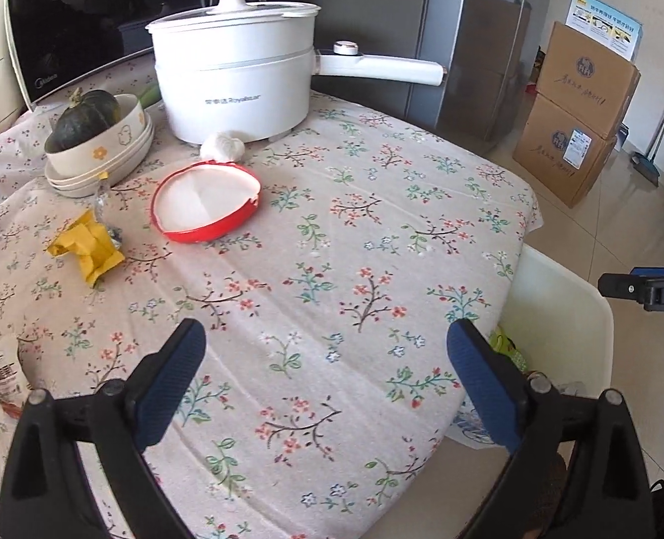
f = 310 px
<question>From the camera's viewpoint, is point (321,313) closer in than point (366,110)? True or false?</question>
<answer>True</answer>
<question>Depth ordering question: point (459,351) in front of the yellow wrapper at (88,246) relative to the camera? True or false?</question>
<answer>True</answer>
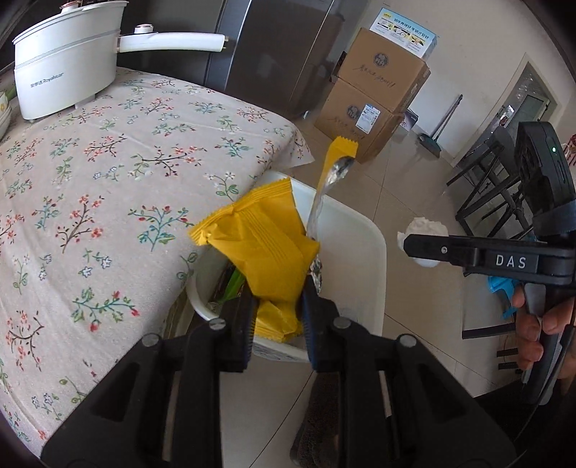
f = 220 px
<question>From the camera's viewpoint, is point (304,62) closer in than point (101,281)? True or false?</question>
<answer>False</answer>
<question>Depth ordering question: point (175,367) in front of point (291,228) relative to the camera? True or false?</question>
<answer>True</answer>
